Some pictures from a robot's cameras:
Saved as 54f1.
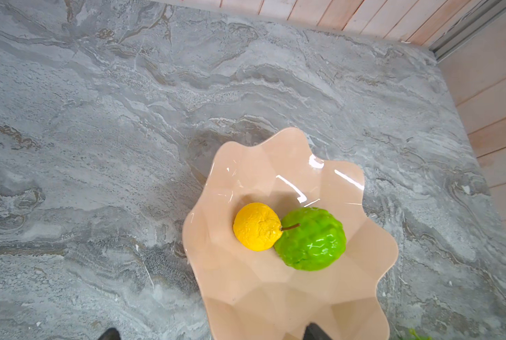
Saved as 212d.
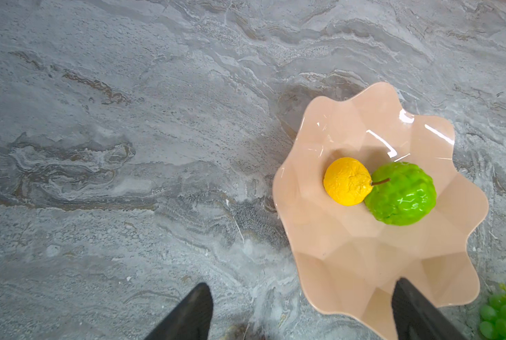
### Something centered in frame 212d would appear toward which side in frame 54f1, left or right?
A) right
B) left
B)

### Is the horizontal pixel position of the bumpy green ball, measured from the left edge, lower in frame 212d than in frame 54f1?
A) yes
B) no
B)

